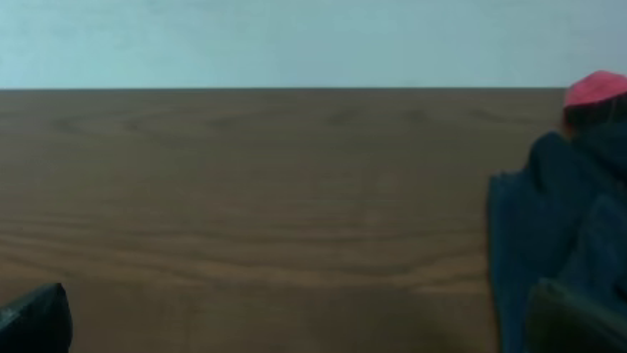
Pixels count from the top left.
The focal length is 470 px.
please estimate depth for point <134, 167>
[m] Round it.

0.46m

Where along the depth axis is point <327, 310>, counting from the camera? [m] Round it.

0.31m

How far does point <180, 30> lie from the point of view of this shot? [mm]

578mm

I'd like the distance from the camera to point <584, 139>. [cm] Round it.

46cm

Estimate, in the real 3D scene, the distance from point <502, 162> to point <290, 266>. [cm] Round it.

24cm

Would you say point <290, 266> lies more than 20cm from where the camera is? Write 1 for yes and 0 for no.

1

